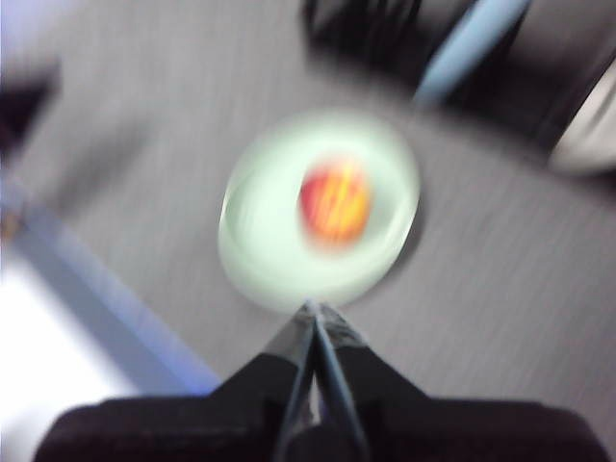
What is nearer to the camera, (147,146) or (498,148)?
(498,148)

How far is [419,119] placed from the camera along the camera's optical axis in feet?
1.66

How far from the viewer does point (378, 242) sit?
1.420 feet

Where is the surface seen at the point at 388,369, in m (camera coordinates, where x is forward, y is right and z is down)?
(0.092, 0.015, 0.029)

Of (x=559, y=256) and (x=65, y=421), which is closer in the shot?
(x=65, y=421)

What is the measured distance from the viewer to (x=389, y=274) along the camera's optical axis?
0.42 meters

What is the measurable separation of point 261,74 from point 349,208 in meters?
0.30

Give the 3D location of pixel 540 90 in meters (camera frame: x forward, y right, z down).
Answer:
(0.488, 0.251, -0.155)

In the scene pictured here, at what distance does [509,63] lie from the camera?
513 mm

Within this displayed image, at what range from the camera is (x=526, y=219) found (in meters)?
0.42

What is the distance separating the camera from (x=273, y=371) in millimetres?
89

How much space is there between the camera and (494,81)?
50.3 centimetres

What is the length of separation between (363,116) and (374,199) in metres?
0.12

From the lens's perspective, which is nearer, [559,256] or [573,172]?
[559,256]

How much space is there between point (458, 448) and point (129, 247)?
19.09 inches

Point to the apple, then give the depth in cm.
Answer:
(334, 201), 38.5 cm

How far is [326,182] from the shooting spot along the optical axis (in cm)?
39.6

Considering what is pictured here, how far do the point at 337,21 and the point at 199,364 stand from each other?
16.40 inches
